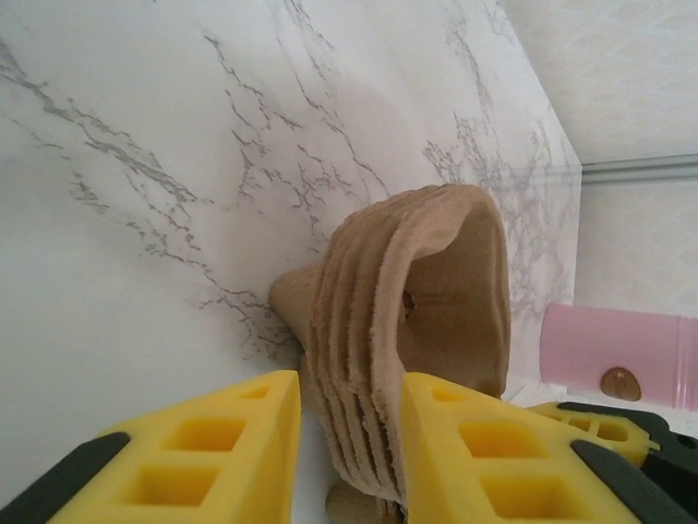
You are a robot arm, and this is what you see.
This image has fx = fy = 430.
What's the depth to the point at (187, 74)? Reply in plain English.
The point at (187, 74) sits 13.5 centimeters from the camera.

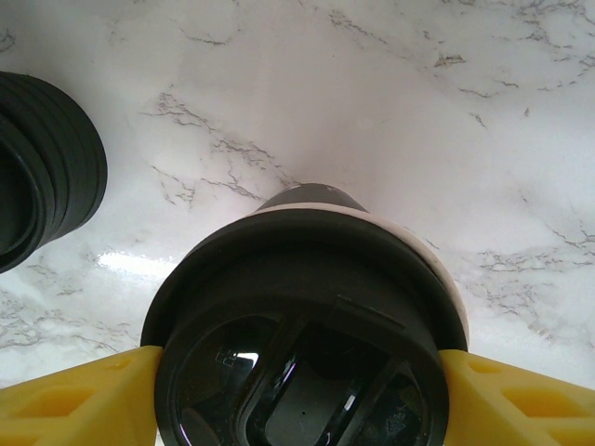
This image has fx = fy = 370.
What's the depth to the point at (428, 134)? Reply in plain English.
The point at (428, 134) sits 19.1 centimeters from the camera.

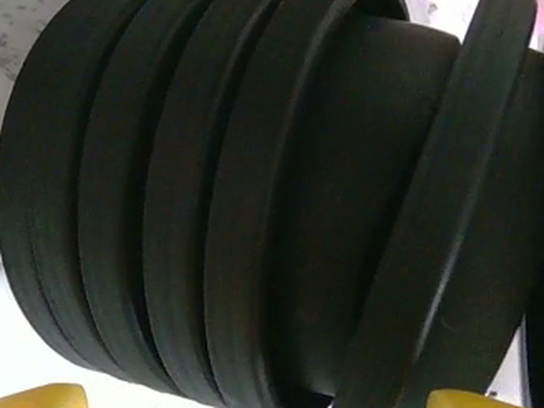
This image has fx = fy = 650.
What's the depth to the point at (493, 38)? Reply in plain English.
The point at (493, 38) sits 9.3 centimeters from the camera.

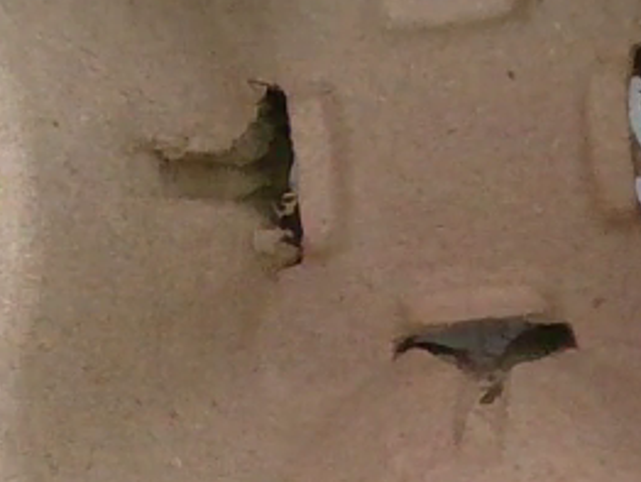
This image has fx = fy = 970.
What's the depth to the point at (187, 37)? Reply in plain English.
The point at (187, 37) sits 11.0 centimeters from the camera.

